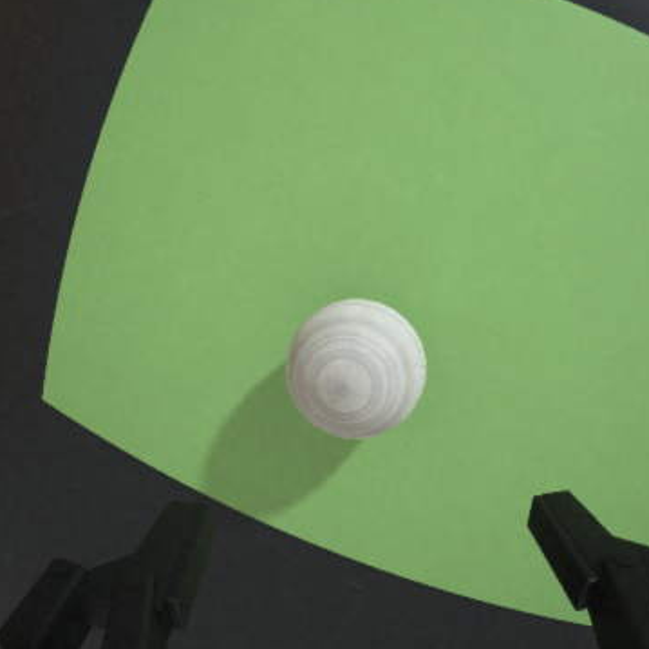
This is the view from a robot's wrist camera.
gripper pushed 4 inches where it points... still short of the ball? True or false?
Answer: false
How much space is there between your fingertips and the surface at column 244, row 465? Round it.
Answer: approximately 6 inches
